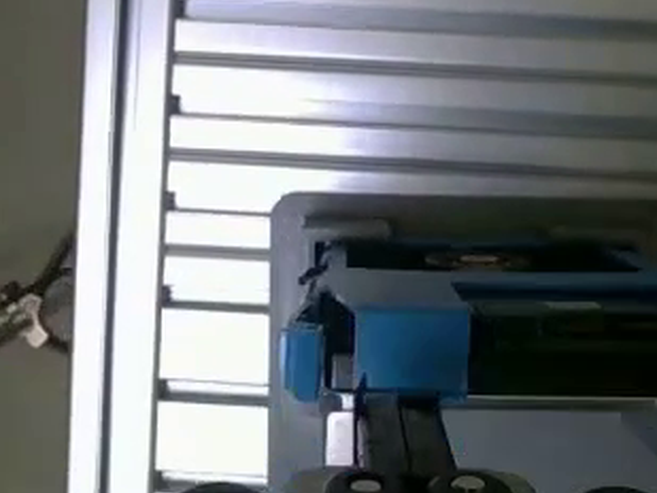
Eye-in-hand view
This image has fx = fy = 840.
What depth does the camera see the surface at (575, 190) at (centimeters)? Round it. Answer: 34
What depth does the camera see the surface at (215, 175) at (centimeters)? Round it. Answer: 35
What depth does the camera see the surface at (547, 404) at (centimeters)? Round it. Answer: 20
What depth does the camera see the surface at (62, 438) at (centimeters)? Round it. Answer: 118
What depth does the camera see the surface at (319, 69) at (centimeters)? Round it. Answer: 34
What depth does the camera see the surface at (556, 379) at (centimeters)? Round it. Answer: 19
